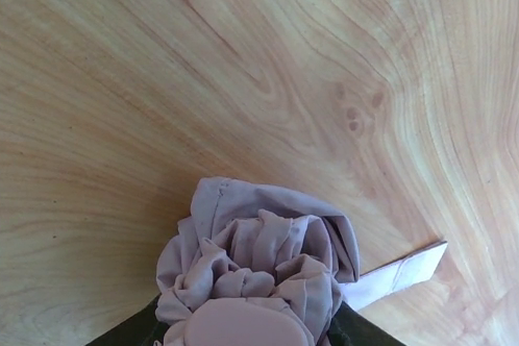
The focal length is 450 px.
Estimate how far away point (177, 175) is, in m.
0.121
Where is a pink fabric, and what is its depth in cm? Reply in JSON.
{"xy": [263, 252], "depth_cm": 10.8}
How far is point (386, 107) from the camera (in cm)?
15.1
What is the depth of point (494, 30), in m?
0.158
